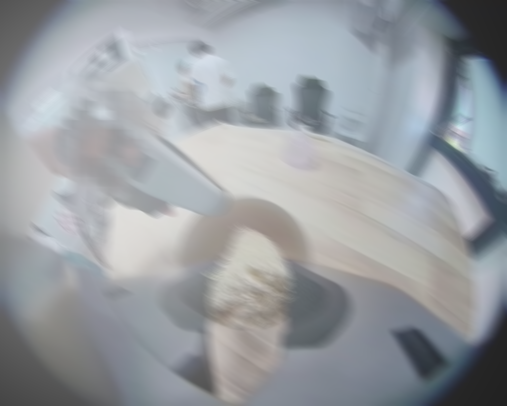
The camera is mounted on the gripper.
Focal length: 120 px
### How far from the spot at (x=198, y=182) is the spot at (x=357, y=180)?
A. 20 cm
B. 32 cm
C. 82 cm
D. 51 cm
B

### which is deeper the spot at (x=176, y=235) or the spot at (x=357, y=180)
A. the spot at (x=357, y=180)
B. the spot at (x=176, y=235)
A

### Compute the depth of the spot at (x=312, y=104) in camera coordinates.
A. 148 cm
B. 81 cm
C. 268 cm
A

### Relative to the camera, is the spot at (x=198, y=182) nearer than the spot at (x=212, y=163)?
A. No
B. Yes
B

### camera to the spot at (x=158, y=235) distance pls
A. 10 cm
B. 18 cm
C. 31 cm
B

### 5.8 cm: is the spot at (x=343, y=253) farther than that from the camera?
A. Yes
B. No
A

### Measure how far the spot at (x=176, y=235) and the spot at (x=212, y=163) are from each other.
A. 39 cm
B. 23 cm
B

